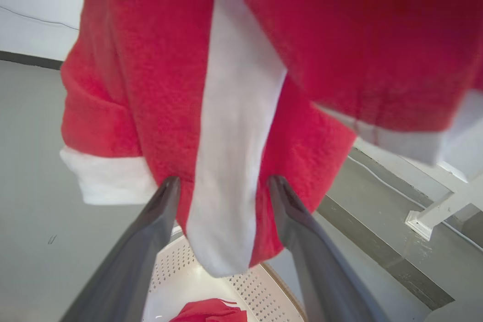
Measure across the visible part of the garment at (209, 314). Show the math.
True size ≈ 13.3 cm
Endpoints: (178, 314), (246, 314)
Apparent size = 246 - 178 = 68 px
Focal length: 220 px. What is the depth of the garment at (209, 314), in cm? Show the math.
Distance = focal length * true size / apparent size = 220 * 13.3 / 68 = 43.0 cm
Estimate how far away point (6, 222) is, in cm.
49.7
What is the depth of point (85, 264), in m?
0.473
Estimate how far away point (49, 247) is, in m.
0.483
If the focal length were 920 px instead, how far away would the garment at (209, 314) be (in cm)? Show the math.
Distance = focal length * true size / apparent size = 920 * 13.3 / 68 = 179.9 cm
